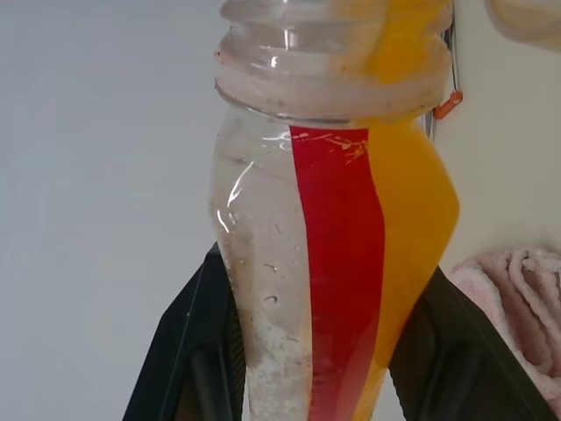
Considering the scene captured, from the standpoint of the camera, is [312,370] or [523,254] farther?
[523,254]

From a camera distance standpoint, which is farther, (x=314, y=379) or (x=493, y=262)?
(x=493, y=262)

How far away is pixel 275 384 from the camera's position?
76 mm

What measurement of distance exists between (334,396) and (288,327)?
2.2cm

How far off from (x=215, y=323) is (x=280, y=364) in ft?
0.062

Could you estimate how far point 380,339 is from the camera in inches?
2.63

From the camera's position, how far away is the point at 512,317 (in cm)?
24.7

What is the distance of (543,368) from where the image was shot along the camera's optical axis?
0.221m

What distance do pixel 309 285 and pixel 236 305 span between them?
1.6 centimetres

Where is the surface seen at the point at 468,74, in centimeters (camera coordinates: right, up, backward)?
(21.0, 15.6, -39.7)

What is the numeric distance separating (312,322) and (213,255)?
0.025 meters

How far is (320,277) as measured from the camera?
6.3cm

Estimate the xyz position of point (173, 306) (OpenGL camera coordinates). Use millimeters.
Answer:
(-21, -18, -66)

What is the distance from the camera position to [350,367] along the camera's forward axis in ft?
0.227

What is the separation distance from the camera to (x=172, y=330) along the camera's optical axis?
2.44 inches

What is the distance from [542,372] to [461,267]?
85 millimetres

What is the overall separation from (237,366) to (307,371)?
0.014 m

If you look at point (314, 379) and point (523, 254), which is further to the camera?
point (523, 254)

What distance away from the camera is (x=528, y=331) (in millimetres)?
236

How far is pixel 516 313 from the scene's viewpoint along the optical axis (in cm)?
24.5

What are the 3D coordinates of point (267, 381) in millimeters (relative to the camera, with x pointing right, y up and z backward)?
(-4, -38, -76)
